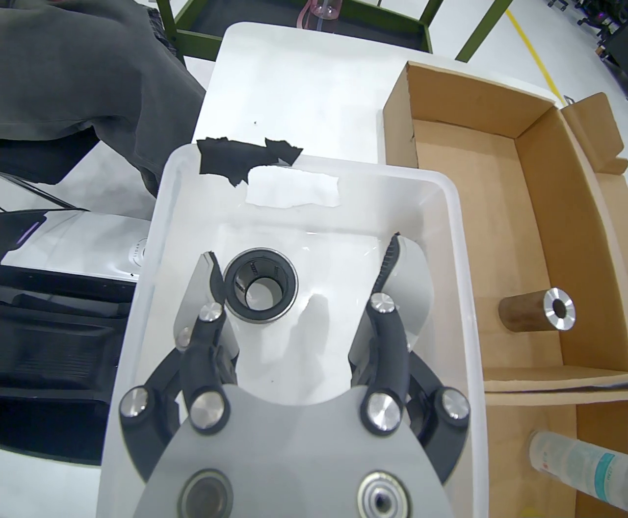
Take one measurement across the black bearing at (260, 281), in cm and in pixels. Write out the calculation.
Physical span ≈ 5.2 cm
Edge pixels: (259, 248), (263, 324)
Apparent span = √((263 - 259)² + (324 - 248)²) = 76 px
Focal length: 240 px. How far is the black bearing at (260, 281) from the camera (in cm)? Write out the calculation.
Depth = focal length × physical span / apparent span = 240 × 5.2 / 76 = 16.4 cm
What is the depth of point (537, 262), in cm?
26.8
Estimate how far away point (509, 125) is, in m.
0.306
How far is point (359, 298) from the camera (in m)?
0.235
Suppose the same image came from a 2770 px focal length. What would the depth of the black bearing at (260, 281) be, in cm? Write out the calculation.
Depth = focal length × physical span / apparent span = 2770 × 5.2 / 76 = 189.5 cm
